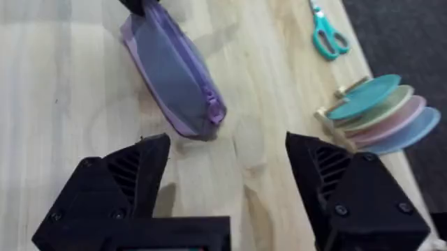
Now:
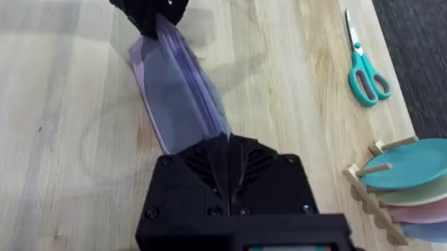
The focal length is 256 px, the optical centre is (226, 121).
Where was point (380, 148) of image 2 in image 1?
[343, 91]
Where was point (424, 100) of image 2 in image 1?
[396, 63]
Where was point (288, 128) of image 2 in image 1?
[264, 83]
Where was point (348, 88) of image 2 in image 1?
[313, 47]
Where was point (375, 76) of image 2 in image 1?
[335, 34]
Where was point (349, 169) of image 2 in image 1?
[318, 110]
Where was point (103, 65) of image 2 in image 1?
[100, 45]
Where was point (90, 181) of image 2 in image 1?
[105, 139]
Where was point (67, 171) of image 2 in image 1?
[85, 132]
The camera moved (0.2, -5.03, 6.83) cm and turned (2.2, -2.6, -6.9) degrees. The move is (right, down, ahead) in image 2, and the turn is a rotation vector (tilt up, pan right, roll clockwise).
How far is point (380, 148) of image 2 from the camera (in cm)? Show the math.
In image 1: (343, 91)
Lens distortion: small
Corrected for the turn = (343, 91) rotated by (-2.2, 2.6, 6.9) degrees = (359, 116)
Disparity in y = 116 − 148 = -32 px
Pixels from centre = 116 − 121 = -5 px
Depth = (focal length × move down − pixels from centre × move ahead) / disparity = (256 × (-5.03) − (-5) × 6.83) / (-32) = (-1287.68 − (-34.15)) / (-32) = -1253.53 / (-32) = 39.2 cm
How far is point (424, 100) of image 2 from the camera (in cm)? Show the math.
In image 1: (396, 63)
Lens distortion: small
Corrected for the turn = (396, 63) rotated by (-2.2, 2.6, 6.9) degrees = (417, 94)
Disparity in x = 417 − 424 = -7 px, too small to triangulate
Estimated depth ≈ 167.3 cm
